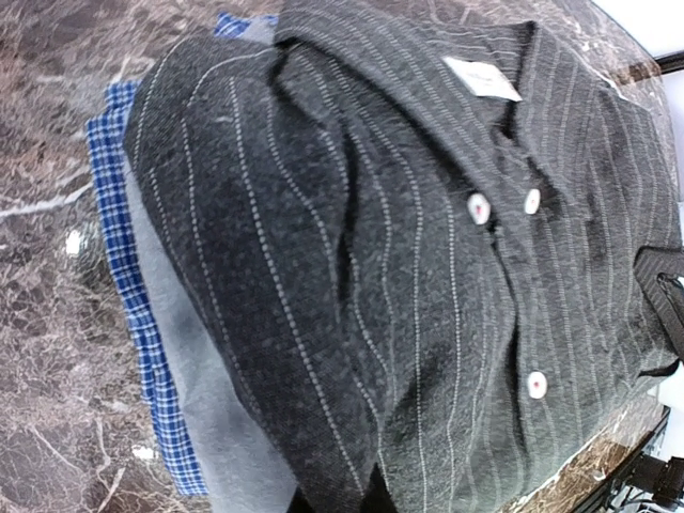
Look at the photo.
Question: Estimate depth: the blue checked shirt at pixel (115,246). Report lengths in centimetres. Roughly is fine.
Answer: 14

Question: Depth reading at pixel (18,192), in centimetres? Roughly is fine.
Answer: 14

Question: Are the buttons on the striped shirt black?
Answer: No, they are white

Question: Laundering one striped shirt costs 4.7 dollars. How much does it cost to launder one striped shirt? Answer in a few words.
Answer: 4.7 dollars

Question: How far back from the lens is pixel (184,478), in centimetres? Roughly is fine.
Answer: 16

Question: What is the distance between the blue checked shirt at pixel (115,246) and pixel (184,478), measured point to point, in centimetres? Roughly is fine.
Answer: 12

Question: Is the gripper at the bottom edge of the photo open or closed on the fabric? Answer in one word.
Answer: Closed

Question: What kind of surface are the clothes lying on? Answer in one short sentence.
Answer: They are on a brown, marble-patterned surface.

